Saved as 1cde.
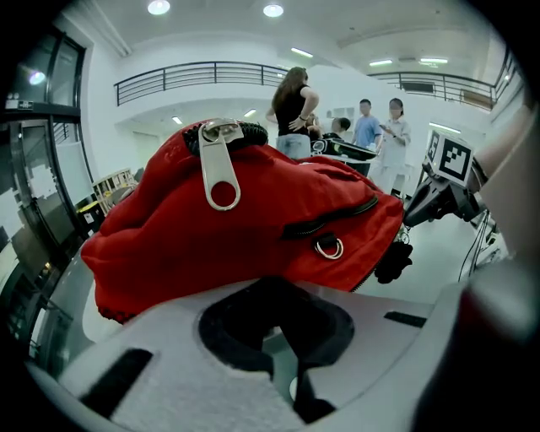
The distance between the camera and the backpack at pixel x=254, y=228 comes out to 7.9 centimeters.
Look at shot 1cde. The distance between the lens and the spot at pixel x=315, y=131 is 117.5 centimeters.
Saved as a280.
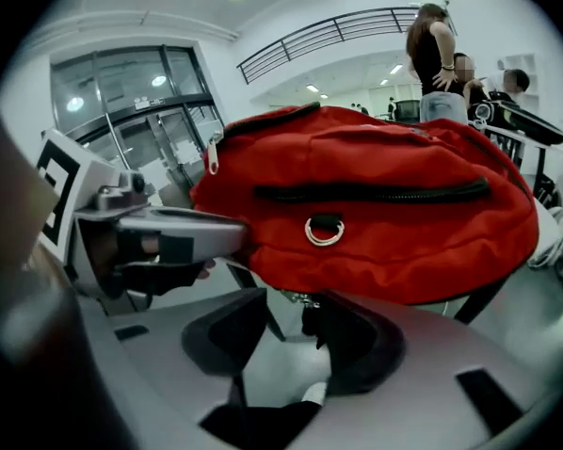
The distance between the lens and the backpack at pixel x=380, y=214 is 9.9 centimeters.
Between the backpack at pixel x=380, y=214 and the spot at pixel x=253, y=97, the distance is 520.9 centimeters.
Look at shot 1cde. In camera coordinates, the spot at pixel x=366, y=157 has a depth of 86.4 centimeters.
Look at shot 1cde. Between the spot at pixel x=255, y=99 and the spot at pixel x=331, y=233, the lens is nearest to the spot at pixel x=331, y=233.
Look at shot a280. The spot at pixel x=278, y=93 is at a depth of 356.0 centimeters.
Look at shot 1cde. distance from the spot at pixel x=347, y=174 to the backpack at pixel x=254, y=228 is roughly 14.2 centimeters
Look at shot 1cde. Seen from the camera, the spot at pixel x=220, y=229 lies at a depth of 7.4 centimeters.
